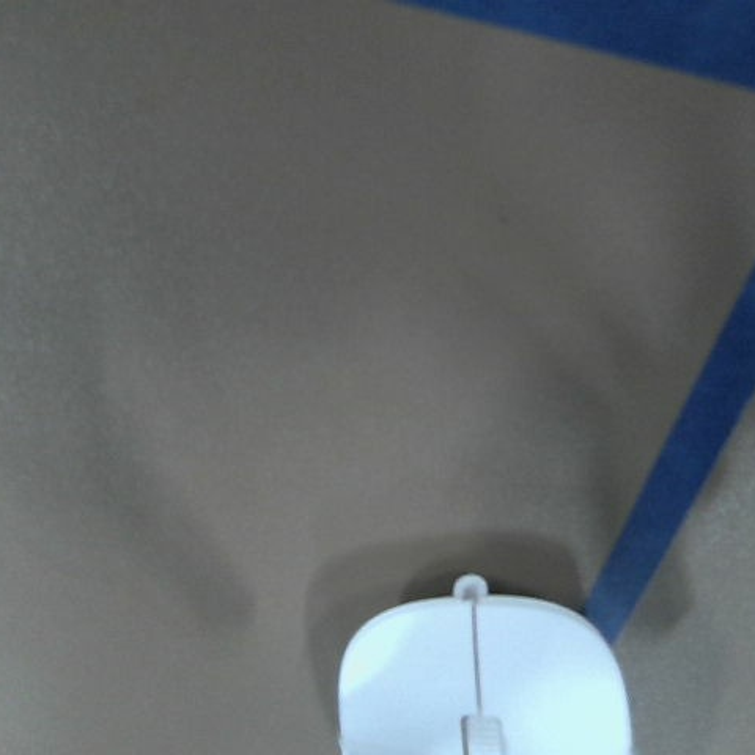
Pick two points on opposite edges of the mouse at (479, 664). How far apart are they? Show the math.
Actual size ≈ 5.0 cm
Edges: (342, 664), (617, 664)
Size in the image = 617 - 342 = 275 px
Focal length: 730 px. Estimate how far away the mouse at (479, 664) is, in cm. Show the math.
Depth = focal length * actual size / size in the image = 730 * 5.0 / 275 = 13.3 cm
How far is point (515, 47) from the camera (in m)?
0.09
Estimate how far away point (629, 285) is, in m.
0.11
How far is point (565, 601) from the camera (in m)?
0.14
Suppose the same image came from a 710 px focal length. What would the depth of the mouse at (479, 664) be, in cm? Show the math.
Depth = focal length * actual size / size in the image = 710 * 5.0 / 275 = 12.9 cm
